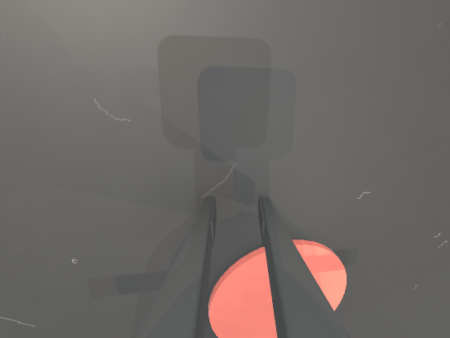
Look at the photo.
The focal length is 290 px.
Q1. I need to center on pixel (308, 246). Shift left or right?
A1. right

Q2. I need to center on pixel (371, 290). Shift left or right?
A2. right

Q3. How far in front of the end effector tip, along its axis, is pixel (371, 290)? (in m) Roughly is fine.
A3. 0.03

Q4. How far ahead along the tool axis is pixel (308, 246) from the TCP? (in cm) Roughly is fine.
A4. 1

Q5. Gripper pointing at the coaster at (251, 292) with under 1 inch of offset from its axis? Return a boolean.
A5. False

